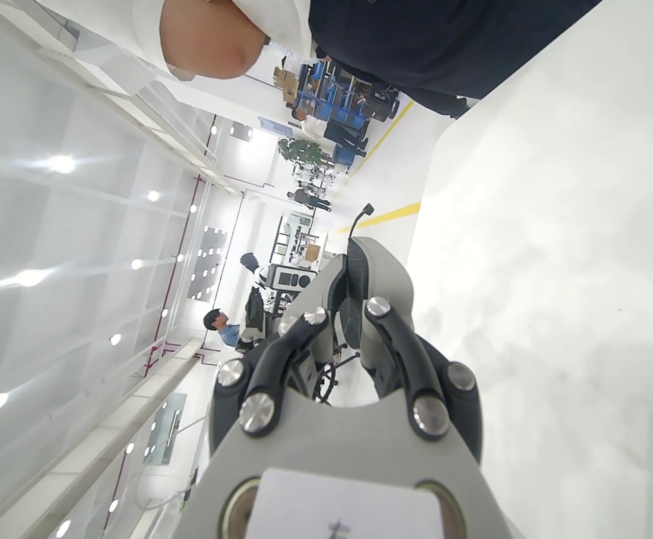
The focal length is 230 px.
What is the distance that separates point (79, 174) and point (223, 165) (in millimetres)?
3494

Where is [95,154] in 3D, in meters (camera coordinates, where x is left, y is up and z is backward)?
(4.170, 1.624, -3.771)

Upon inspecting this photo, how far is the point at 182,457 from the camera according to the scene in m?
5.521

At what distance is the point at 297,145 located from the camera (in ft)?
18.865

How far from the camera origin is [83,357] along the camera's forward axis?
4062mm

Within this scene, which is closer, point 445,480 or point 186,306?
point 445,480

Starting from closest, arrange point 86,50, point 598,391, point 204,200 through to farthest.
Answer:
1. point 598,391
2. point 86,50
3. point 204,200

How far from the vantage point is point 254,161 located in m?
6.815

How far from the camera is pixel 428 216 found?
1.707 ft

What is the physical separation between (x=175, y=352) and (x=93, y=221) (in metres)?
4.397

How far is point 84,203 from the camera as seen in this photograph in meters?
3.665

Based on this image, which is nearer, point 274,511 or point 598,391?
point 274,511

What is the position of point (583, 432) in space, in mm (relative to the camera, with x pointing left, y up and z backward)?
(-203, -154, -193)

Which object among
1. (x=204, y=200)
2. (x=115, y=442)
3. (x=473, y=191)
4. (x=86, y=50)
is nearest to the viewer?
(x=473, y=191)

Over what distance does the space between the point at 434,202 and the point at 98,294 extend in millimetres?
6009

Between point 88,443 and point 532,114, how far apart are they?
24.407ft

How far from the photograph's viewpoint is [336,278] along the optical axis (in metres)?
0.113

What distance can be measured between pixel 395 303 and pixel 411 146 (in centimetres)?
283.7

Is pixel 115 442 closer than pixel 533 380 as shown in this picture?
No

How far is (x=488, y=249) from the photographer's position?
1.106 ft

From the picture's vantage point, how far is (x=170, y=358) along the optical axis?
6.337m

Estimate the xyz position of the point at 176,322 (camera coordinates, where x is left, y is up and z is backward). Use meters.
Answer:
(4.998, -2.071, -6.695)

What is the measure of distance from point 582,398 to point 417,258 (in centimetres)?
34.3
